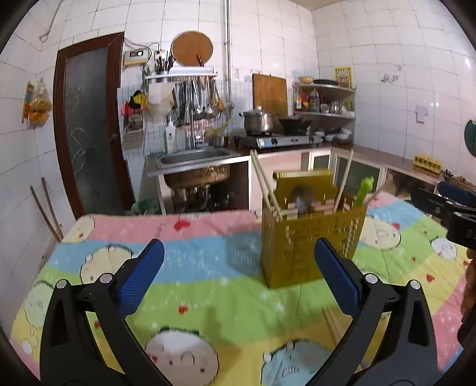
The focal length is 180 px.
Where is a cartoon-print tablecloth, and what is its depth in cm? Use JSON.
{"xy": [208, 296], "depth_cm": 23.8}
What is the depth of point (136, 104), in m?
1.005
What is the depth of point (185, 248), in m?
0.336
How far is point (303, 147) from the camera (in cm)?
137.1
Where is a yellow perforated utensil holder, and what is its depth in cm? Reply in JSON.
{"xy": [309, 237], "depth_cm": 22.2}
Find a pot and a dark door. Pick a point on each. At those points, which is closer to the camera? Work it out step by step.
Pot: at (259, 121), depth ≈ 129.2 cm
Dark door: at (89, 130), depth ≈ 104.0 cm
Compare the depths: 104.0 < 129.2
Closer to the camera: dark door
